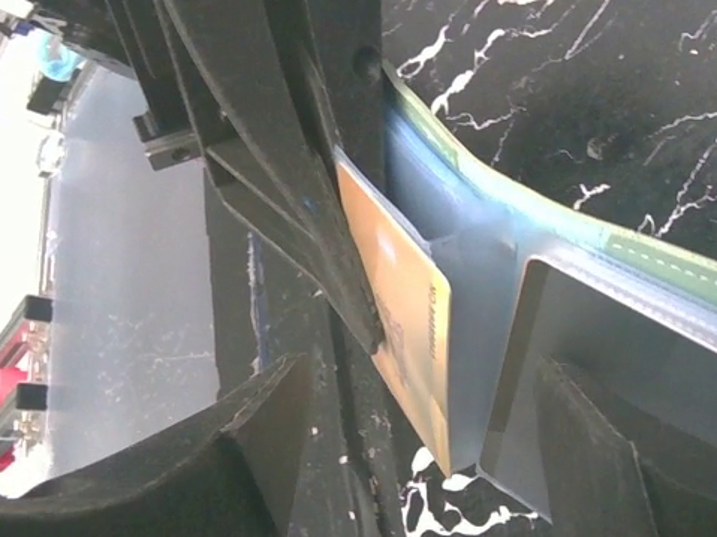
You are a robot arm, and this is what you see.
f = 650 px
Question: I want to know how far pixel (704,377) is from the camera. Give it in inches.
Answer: Relative to the camera, pixel (704,377) sits at a depth of 4.6 inches.

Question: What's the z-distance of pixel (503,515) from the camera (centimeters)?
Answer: Seen from the camera, pixel (503,515) lies at a depth of 24.0 centimeters.

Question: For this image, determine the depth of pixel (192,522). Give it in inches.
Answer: Measured from the camera, pixel (192,522) is 3.0 inches away.

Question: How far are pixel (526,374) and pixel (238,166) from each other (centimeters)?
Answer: The direct distance between pixel (526,374) and pixel (238,166) works out to 10.5 centimeters.

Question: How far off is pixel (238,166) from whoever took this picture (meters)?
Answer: From where the picture was taken, pixel (238,166) is about 0.199 meters away.

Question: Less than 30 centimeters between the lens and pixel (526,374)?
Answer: Yes.

